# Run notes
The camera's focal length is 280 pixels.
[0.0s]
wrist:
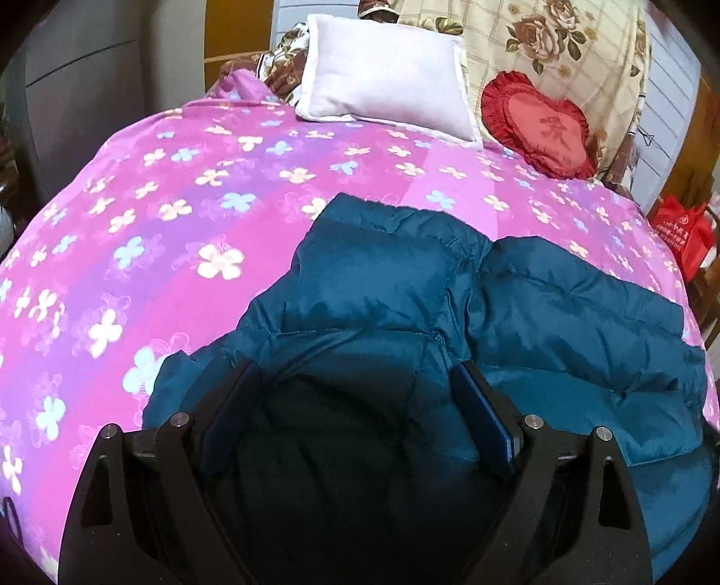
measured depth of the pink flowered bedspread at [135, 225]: 21.7 cm.
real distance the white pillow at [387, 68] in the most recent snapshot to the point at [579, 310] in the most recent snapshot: 60.0 cm.
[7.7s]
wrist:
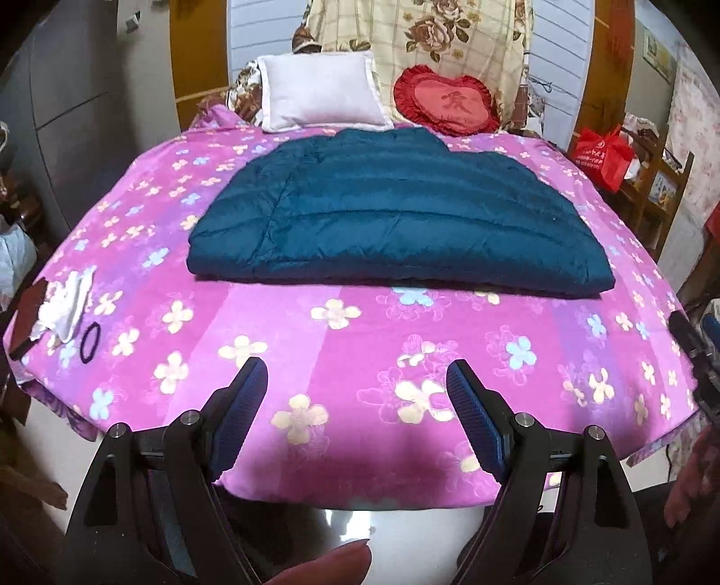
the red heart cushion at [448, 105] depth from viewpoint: 86.0 cm.
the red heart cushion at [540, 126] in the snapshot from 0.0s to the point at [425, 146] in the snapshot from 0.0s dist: 51.4 cm.
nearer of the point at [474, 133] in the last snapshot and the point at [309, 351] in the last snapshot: The point at [309, 351] in the last snapshot.
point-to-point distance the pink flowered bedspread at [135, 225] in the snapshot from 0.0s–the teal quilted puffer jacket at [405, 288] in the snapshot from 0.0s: 28.0 cm.
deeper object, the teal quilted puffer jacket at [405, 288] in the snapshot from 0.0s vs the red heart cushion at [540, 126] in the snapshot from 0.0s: The red heart cushion.
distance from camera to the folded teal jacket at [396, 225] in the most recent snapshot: 25.8 cm.
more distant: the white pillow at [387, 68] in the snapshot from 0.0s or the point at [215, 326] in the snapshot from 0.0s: The white pillow at [387, 68] in the snapshot from 0.0s.
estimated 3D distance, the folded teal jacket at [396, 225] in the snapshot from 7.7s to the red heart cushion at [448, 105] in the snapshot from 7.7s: 96.4 cm.
